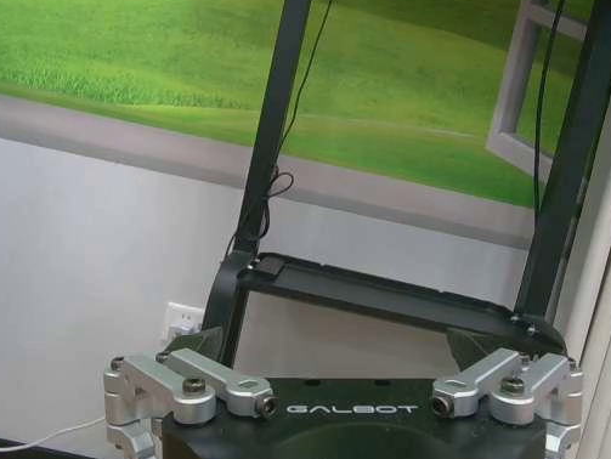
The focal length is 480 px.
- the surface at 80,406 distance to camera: 101.3 centimeters
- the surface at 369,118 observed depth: 93.4 centimeters
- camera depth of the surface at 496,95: 92.6 centimeters
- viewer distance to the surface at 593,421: 83.9 centimeters
